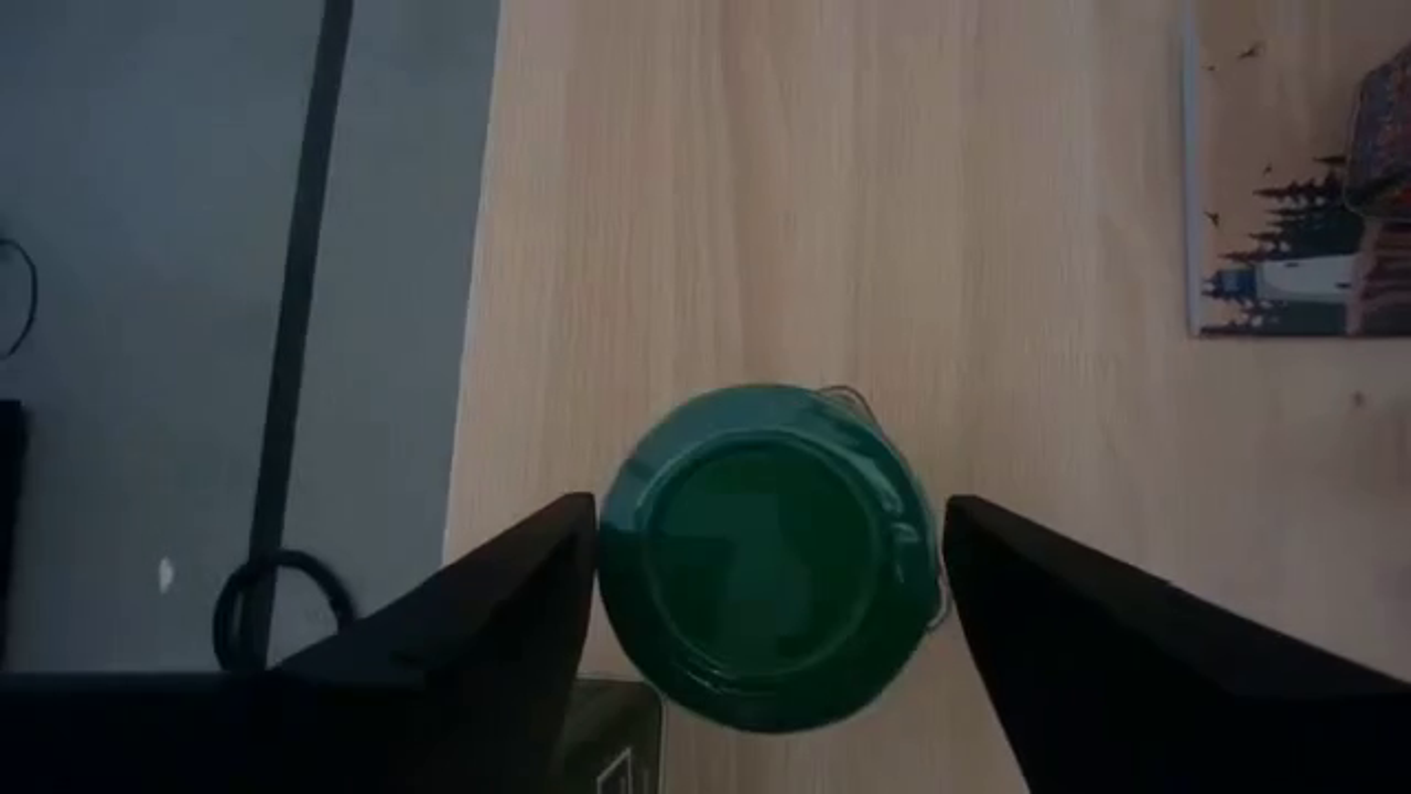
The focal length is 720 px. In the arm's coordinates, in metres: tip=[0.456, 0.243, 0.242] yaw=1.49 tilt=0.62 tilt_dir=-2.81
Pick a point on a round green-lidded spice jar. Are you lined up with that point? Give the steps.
Round green-lidded spice jar: pixel (763, 559)
Where the gripper would land if it went straight down: (776, 527)
Error right in the image ~ 0.000 m
Error up in the image ~ -0.004 m
Image right, in the arm's axes = (cos(yaw), sin(yaw)) = (cos(1.49), sin(1.49)) = (0.081, 0.997)
Image up, in the arm's axes = (-sin(yaw), cos(yaw)) = (-0.997, 0.081)
Move = error right * image right + error up * image up = 0.000 * (0.081, 0.997) + (-0.004) * (-0.997, 0.081) = (0.004, 0.000) m
New position = tip + move = (0.456, 0.243) + (0.004, 0.000) = (0.460, 0.243) m
Length of the move = sqrt(0.004**2 + 0.000**2) = 0.004 m
Lined up (within 0.02 m)? 0.004 < 0.02, so yes
